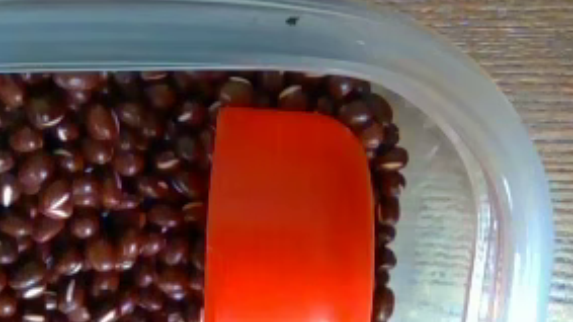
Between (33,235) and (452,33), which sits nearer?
(33,235)

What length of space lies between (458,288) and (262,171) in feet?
0.346

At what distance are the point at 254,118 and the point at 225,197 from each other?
0.017m

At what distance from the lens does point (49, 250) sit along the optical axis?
12.4 cm

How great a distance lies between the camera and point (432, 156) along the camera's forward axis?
0.180m

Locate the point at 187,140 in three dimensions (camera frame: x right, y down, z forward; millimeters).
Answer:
(-19, -4, 127)

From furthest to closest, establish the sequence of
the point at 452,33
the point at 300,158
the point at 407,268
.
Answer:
the point at 407,268, the point at 452,33, the point at 300,158

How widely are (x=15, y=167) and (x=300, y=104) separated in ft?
0.178

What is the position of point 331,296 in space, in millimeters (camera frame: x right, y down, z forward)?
(7, 22, 108)

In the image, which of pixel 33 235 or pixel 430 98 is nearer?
pixel 430 98

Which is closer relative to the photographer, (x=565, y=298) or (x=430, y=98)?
(x=430, y=98)

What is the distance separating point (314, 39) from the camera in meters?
0.092

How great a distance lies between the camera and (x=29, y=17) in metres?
0.092

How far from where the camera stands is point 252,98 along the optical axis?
0.125m

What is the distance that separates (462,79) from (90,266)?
76 mm

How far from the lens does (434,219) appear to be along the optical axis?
0.613 ft

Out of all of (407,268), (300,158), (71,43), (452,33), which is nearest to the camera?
(71,43)

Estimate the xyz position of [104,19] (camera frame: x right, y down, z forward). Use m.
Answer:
(-0.026, -0.020, 0.092)

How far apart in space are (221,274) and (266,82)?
3.9 centimetres

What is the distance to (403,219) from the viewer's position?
0.611 feet

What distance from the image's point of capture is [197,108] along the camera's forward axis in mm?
126

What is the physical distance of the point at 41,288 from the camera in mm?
122

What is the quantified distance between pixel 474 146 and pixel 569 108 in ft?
0.299
